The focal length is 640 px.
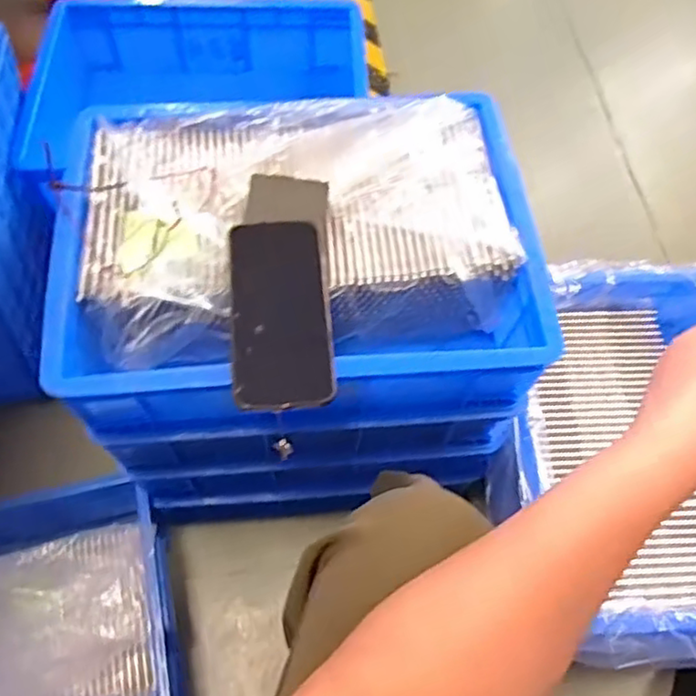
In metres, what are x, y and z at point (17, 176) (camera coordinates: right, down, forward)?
(-0.384, -0.199, 0.742)

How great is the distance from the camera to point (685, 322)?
32.54 inches

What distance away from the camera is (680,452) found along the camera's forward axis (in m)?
0.319

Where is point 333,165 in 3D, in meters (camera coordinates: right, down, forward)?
(-0.014, -0.168, 0.596)

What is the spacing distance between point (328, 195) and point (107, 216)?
0.649ft

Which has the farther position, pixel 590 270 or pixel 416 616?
pixel 590 270

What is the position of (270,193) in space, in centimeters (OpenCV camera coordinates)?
(-6.8, -13.5, 56.3)

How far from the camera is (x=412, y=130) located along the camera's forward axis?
614 millimetres

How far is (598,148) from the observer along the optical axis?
1207 mm

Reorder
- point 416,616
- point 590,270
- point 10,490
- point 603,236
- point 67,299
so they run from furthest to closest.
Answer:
point 603,236, point 10,490, point 590,270, point 67,299, point 416,616

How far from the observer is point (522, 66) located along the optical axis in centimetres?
140.7

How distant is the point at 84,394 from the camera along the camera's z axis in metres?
0.479

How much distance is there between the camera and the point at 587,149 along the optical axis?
123.0cm

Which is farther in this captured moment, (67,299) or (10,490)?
(10,490)

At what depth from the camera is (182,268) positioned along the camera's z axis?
21.39 inches

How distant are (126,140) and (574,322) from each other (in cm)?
56.3

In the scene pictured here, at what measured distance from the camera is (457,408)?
23.17 inches

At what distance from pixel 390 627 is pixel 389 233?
37.0 centimetres

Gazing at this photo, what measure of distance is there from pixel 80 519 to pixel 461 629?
1.865 ft

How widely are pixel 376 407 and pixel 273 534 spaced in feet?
1.154

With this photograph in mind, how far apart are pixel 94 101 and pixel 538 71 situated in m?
0.906

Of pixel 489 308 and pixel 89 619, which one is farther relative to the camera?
pixel 89 619

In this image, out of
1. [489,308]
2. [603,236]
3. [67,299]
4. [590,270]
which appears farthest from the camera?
[603,236]
